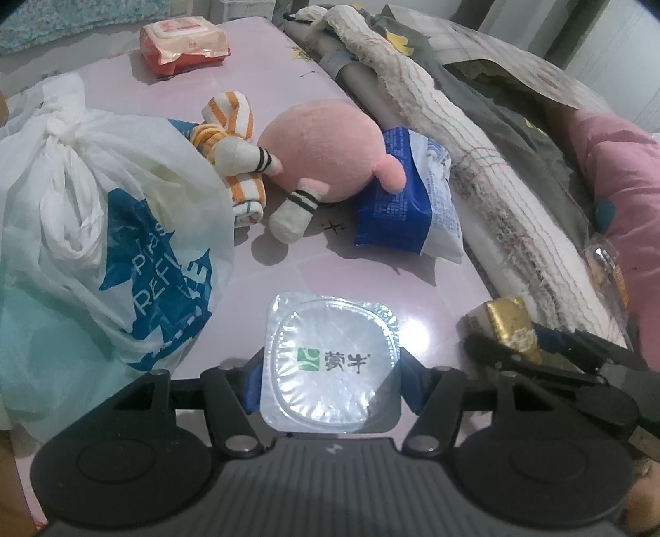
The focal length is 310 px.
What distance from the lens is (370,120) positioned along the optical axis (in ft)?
0.660

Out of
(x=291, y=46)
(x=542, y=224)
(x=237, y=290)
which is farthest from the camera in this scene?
(x=291, y=46)

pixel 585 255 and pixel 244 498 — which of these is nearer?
pixel 244 498

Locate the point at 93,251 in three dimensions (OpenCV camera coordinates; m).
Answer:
(-0.090, -0.011, 0.090)

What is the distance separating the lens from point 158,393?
0.236 feet

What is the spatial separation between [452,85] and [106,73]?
0.513m

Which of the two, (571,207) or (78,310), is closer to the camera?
(78,310)

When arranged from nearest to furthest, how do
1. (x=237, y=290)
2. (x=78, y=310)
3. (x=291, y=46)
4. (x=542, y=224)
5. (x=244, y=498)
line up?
(x=244, y=498), (x=78, y=310), (x=237, y=290), (x=542, y=224), (x=291, y=46)

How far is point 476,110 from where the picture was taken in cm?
31.6

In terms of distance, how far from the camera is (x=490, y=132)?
0.307m

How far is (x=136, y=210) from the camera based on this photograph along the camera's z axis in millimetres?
111

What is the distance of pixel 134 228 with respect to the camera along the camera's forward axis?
0.367 ft

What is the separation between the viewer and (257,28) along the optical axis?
0.410 meters

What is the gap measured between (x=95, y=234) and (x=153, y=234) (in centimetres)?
2.9

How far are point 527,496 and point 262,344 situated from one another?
16.3 cm

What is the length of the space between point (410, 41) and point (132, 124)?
0.436 m

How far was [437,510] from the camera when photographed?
4.0cm

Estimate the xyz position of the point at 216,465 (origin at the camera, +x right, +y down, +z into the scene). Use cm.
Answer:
(-2.4, 3.8, 5.2)

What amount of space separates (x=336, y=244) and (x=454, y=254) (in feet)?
0.291

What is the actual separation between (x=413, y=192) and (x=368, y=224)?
0.040 meters

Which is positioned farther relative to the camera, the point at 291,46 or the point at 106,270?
the point at 291,46

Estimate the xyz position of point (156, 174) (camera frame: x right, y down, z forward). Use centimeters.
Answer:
(-8.8, -5.2, 12.9)

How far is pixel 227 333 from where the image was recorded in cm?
17.8
